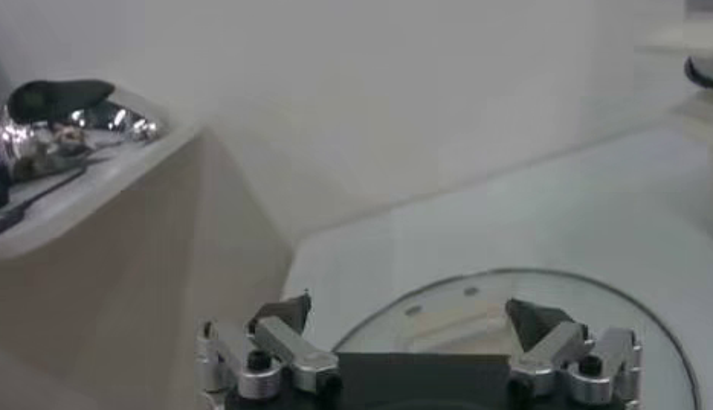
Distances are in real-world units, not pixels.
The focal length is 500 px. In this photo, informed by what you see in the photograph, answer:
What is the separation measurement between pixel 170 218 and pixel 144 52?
23.1 centimetres

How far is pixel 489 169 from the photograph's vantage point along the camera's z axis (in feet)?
2.24

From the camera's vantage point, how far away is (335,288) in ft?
1.83

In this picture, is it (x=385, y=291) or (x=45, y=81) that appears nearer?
(x=385, y=291)

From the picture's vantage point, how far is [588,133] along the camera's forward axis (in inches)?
25.75

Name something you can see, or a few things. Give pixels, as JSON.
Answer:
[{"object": "lid", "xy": [616, 336]}]

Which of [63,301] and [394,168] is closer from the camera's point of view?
[394,168]

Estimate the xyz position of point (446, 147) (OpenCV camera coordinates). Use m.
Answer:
(0.123, -0.079, 0.675)

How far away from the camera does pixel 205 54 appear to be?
649mm

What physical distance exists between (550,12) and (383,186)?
312 mm

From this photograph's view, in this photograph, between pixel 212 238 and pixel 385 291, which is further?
pixel 212 238

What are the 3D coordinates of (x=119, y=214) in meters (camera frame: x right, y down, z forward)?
(-0.336, 0.012, 0.740)

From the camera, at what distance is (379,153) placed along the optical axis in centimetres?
68.5

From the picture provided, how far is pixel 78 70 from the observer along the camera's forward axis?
2.194 ft

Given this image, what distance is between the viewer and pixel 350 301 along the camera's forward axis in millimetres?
525

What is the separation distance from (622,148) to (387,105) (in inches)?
12.10

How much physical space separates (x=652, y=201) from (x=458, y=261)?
20.6cm

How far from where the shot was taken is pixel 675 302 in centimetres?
36.3
